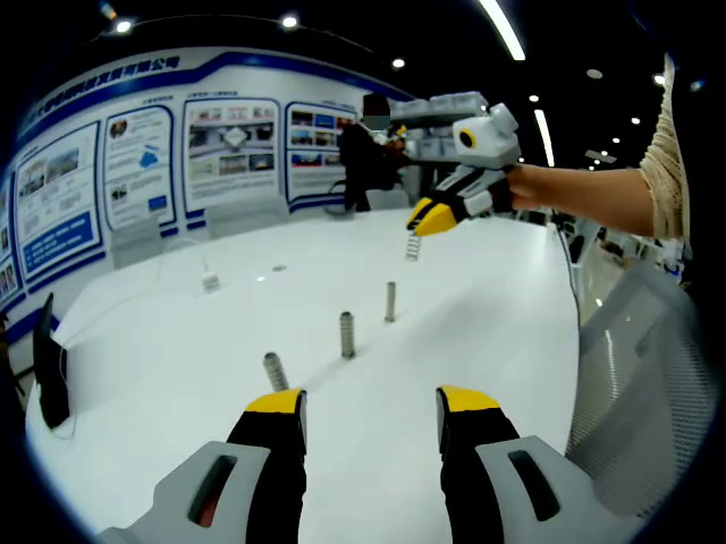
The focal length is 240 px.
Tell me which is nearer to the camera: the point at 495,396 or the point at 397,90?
the point at 495,396

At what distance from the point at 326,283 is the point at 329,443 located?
32.9cm

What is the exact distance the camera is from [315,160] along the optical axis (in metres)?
2.302

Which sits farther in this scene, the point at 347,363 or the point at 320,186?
the point at 320,186

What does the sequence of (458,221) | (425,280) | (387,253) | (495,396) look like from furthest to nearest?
(387,253) → (425,280) → (458,221) → (495,396)

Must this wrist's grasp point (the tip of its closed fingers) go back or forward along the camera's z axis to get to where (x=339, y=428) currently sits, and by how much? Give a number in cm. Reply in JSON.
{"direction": "forward", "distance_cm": 6.4}

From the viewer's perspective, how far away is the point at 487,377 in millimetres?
227

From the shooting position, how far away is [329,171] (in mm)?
2471

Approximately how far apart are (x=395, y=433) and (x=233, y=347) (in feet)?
0.749

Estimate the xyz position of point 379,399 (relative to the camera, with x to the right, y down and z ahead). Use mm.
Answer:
(12, 117, 212)

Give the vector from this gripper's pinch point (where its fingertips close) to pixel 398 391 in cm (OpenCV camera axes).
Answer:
(2.8, 5.5, 10.6)

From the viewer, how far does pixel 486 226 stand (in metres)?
1.135

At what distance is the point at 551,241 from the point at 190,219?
2.488m

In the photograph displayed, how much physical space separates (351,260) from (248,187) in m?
1.842

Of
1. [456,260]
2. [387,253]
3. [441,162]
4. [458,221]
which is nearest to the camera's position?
[458,221]

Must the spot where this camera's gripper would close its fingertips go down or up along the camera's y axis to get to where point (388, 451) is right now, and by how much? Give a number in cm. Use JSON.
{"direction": "down", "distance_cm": 8.2}

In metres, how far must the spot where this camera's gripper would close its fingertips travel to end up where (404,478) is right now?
0.097

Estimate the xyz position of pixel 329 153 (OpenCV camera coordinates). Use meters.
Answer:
(-0.412, -1.375, 2.392)

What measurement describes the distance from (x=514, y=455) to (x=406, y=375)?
0.657 feet

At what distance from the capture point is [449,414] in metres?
0.079

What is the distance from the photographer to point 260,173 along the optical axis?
1.932 metres

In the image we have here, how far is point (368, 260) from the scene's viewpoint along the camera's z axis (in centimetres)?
59.5

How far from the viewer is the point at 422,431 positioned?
174mm

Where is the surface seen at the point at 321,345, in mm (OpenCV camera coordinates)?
(-57, 84, 290)

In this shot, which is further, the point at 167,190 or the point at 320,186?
the point at 320,186

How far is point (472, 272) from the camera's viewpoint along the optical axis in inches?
20.37

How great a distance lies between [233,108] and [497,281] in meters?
2.341
